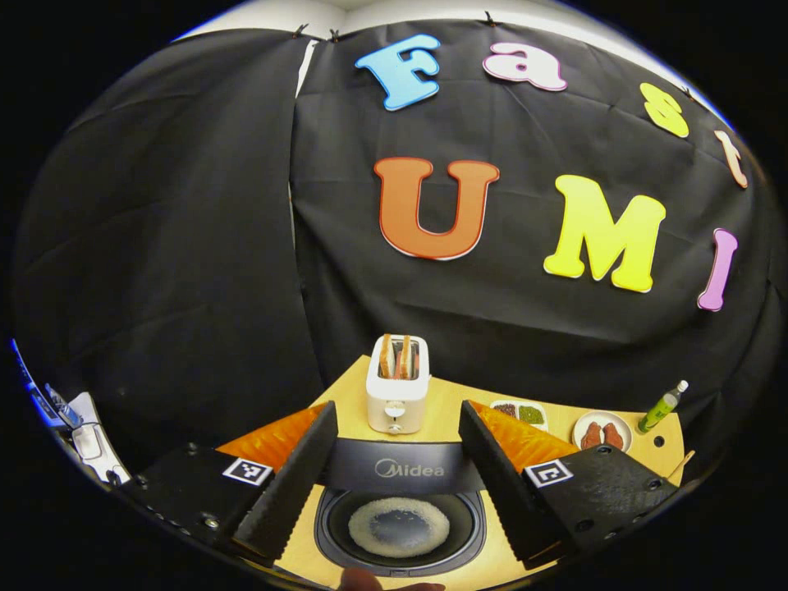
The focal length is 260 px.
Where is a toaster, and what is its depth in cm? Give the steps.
Pixel: (396, 393)
Edge pixels: (366, 379), (428, 389)
Size in pixels = sqrt((428 - 366)^2 + (389 - 379)^2) = 63 px
Actual size ≈ 10.9 cm
Depth = focal length * actual size / size in pixels = 260 * 10.9 / 63 = 45.0 cm
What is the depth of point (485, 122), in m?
0.47
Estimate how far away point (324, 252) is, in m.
0.73
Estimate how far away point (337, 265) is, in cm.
72.4
